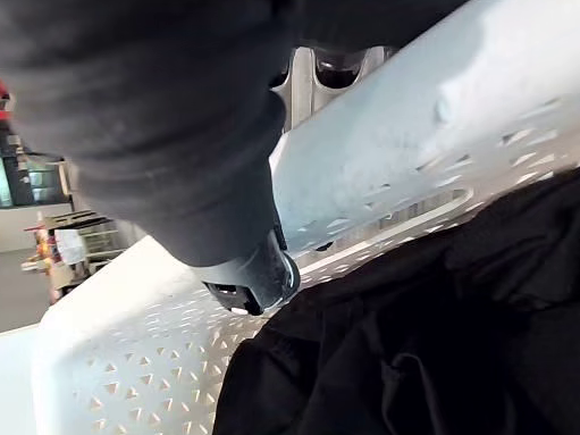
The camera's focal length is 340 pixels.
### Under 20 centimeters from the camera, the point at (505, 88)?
Yes.

